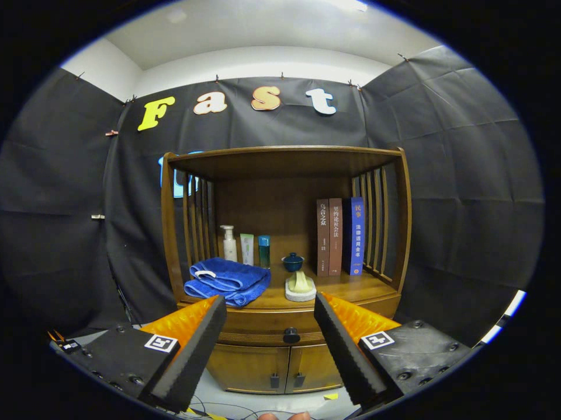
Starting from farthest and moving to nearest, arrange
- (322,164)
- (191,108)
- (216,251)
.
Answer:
(191,108) → (216,251) → (322,164)

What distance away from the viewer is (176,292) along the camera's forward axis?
0.349 m

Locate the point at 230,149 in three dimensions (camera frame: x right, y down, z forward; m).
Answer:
(-0.100, -0.142, 0.363)

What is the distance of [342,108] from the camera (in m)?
1.103

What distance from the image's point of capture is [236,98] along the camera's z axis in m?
1.052

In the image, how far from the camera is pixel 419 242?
2.516ft

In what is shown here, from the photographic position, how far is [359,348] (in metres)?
0.059

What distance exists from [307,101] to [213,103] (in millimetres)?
629

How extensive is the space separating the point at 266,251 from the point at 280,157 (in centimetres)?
35.2

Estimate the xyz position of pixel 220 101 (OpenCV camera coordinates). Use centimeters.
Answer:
(-38.5, -84.0, 104.1)

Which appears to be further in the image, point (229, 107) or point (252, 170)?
point (229, 107)

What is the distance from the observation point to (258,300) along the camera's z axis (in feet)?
1.298

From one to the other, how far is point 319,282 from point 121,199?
49.35 inches

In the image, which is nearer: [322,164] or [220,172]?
[322,164]

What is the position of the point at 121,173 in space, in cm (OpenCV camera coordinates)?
(-105.2, -30.0, 93.2)

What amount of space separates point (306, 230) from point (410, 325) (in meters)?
0.636

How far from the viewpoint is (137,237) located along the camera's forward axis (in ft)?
3.069

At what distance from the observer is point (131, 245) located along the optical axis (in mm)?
938

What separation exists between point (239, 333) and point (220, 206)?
0.508m

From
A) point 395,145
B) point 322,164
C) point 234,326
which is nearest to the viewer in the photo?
point 234,326

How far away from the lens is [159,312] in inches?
37.40

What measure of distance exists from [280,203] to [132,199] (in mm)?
949

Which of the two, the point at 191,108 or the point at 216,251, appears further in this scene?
the point at 191,108
